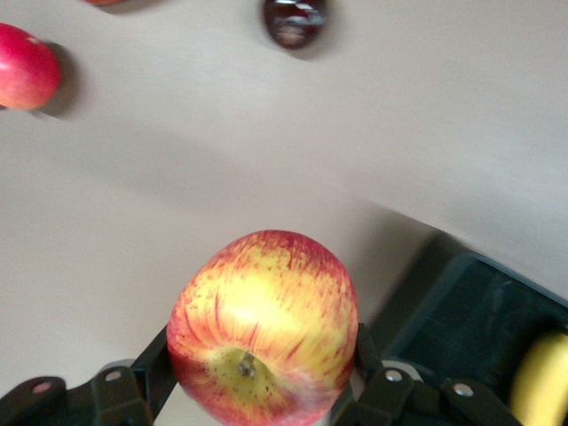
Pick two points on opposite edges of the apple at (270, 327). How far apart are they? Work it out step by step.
Actual span ≈ 7.0 cm
Edge pixels: (167, 327), (357, 327)
Span in pixels = 357 - 167 = 190 px
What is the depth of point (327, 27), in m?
0.33
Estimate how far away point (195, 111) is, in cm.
37.2
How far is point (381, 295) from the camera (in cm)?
39.3
